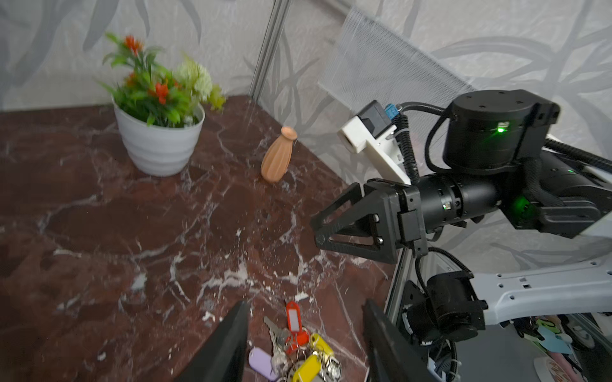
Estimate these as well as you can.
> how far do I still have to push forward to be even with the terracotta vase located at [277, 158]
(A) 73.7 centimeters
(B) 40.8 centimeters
B
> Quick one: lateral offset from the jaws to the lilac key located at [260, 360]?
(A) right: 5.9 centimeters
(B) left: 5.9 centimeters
B
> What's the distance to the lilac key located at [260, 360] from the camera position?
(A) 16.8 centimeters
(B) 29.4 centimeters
B
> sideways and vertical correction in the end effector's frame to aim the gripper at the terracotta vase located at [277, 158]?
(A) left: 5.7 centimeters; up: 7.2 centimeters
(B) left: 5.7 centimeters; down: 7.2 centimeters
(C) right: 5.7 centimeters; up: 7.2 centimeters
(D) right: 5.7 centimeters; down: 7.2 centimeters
B
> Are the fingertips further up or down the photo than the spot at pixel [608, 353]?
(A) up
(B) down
A
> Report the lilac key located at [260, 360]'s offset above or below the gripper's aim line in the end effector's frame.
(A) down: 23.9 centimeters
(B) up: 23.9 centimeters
A
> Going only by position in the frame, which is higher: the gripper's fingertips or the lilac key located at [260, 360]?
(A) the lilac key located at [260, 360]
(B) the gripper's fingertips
B
